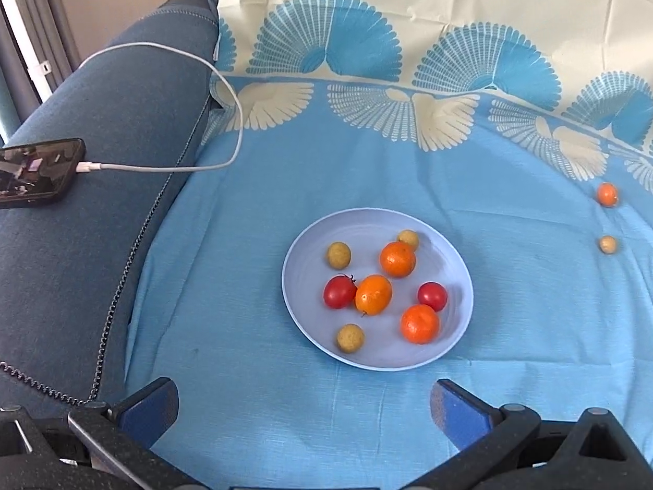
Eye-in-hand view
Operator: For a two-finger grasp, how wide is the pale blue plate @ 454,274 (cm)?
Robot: About 19.3cm
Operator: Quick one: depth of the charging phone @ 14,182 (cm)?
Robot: About 25.6cm
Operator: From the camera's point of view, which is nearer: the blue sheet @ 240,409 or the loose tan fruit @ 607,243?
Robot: The blue sheet
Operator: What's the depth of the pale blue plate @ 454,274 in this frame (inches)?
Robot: About 15.3in
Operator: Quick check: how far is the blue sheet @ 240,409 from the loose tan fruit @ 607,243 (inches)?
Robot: About 20.2in
